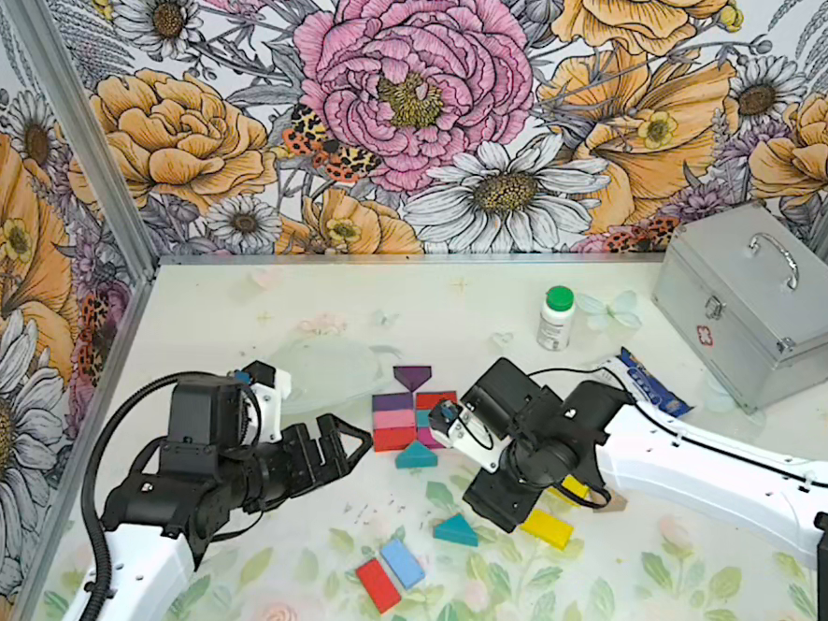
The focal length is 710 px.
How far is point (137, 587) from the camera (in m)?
0.500
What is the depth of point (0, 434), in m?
0.883
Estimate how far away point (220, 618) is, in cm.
85.5
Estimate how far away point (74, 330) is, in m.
1.055
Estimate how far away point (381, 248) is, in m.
1.273
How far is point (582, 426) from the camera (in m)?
0.599
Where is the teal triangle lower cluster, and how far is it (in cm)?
(415, 455), 97.5 cm
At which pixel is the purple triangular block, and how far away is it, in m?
(411, 376), 1.071 m
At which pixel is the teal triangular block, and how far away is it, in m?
(456, 528), 0.911 m
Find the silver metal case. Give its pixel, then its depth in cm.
(728, 285), 99.3 cm
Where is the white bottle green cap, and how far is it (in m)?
(552, 329), 1.077 m
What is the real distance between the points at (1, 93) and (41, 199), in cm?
14.5
